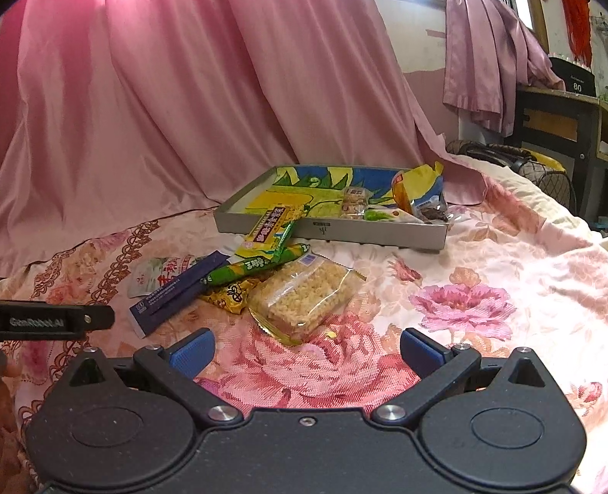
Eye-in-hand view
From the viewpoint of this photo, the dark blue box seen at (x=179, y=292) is 30 cm away.
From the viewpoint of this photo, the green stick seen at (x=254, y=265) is 32 cm away.
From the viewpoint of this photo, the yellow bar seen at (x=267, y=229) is 36 cm away.
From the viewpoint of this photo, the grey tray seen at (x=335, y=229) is 38 cm away.
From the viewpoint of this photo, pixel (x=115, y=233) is 47 cm away.
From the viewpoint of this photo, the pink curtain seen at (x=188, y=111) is 53 cm away.
